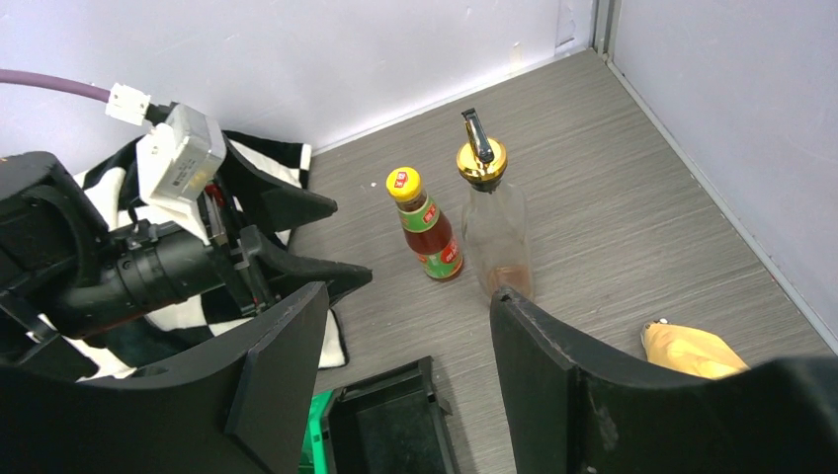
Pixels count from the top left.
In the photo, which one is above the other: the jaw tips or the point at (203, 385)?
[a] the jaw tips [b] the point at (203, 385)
[a] the jaw tips
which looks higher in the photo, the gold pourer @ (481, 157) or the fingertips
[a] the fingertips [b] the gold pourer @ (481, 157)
[b] the gold pourer @ (481, 157)
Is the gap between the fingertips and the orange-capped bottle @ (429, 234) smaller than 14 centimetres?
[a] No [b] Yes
[a] No
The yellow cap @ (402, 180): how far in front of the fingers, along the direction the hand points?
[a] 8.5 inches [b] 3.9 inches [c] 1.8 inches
[a] 8.5 inches
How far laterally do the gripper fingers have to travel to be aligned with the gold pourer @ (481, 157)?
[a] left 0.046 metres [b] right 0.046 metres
[b] right 0.046 metres
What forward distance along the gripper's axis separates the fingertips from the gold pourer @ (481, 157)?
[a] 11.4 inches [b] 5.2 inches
[b] 5.2 inches
